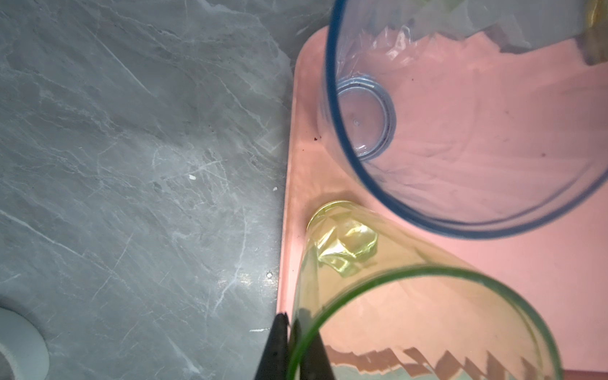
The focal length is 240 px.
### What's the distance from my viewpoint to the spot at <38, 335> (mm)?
214mm.

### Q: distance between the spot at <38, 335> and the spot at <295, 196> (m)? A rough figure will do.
0.26m.

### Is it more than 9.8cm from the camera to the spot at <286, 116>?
Yep.

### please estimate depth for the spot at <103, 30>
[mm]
181mm.

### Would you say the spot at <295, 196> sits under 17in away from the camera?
Yep.

